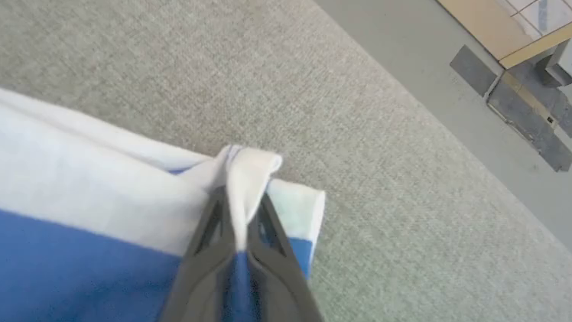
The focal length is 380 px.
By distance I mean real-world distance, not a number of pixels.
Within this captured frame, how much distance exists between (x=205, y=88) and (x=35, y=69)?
47 mm

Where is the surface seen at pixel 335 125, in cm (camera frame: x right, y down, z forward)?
(1.6, -1.1, 12.6)

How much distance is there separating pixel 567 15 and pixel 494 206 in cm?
51.1

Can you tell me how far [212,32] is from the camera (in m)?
0.12

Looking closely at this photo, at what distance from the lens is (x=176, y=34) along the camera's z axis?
11.2 centimetres

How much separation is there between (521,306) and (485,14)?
1.835 ft

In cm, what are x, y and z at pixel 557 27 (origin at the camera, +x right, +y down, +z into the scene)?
(35.1, -17.4, 54.2)

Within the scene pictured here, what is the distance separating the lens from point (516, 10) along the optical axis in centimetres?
55.8

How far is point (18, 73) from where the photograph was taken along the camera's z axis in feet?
0.30

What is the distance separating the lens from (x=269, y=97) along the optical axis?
0.389ft

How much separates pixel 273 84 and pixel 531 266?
111mm

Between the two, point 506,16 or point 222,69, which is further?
point 506,16

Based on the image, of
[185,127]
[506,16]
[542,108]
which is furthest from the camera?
[542,108]

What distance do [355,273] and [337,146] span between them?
0.127 feet

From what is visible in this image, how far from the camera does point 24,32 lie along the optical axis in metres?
0.09

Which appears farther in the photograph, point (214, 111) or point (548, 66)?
point (548, 66)

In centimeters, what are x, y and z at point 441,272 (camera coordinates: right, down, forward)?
(4.8, 3.5, 12.6)

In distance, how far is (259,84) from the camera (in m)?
0.12

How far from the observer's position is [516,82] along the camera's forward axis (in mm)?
650

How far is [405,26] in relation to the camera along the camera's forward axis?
60.5 centimetres

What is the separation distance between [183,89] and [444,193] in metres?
0.09

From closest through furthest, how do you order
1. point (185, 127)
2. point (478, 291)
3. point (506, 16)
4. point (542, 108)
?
point (185, 127)
point (478, 291)
point (506, 16)
point (542, 108)
